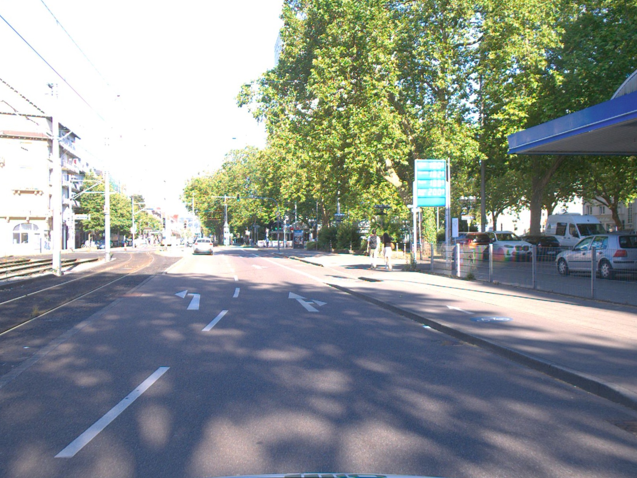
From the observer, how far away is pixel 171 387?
6.25 m

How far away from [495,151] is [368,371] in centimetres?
3752

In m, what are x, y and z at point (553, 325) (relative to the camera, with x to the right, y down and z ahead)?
(3.68, 1.28, 10.18)

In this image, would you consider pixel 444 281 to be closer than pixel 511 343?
No

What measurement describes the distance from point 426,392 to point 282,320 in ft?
17.0

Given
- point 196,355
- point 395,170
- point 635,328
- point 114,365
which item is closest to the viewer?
point 114,365

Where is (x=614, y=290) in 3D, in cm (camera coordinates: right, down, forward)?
(675, 112, 1487)

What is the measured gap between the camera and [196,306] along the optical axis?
13.3 meters

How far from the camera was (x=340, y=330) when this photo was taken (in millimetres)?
10492

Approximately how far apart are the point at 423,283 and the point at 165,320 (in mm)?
9003

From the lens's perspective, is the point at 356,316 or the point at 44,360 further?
the point at 356,316

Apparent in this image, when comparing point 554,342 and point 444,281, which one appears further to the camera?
point 444,281

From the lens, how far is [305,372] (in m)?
7.11

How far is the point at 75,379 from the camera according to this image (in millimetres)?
6469

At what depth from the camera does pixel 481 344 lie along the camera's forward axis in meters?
9.39

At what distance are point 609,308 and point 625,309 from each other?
10.6 inches

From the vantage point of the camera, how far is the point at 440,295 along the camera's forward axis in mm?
15026

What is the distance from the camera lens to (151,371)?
22.9ft

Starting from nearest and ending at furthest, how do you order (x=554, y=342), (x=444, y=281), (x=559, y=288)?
(x=554, y=342) < (x=559, y=288) < (x=444, y=281)

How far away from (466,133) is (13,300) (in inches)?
1267

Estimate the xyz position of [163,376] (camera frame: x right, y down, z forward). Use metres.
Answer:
(-1.63, 1.37, 6.71)

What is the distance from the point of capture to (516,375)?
24.3ft

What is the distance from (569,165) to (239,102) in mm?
26046
